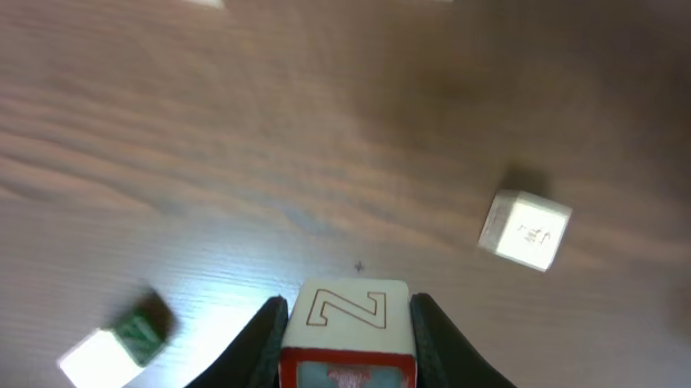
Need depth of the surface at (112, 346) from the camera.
186 mm
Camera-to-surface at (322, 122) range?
212 mm
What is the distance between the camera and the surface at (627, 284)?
217 mm
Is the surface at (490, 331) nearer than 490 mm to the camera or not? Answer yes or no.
Yes
